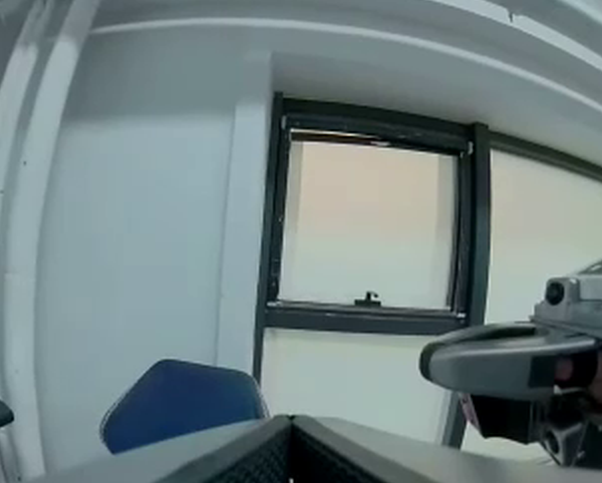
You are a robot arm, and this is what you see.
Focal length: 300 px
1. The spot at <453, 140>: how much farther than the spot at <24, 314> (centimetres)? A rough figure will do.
61 centimeters
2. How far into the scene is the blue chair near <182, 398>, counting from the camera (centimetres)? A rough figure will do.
64 centimeters
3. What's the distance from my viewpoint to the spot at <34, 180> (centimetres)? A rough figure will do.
65 centimeters
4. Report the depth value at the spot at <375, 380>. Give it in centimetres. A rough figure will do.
116 centimeters
